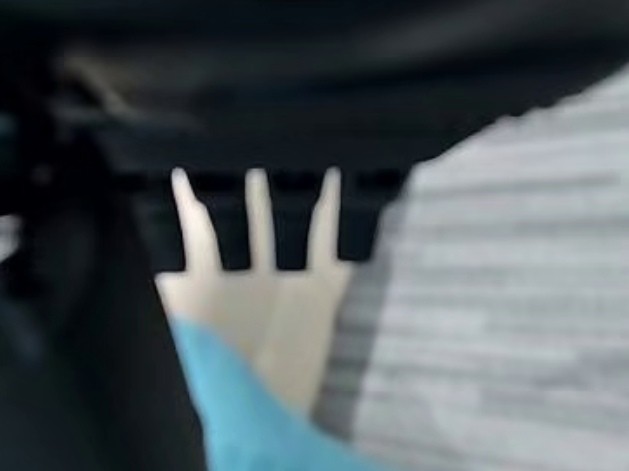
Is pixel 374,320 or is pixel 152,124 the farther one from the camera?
My answer is pixel 374,320.
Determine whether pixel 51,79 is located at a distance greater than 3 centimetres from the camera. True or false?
true
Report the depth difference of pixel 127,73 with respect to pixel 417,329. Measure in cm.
I'd say -77.4 centimetres.
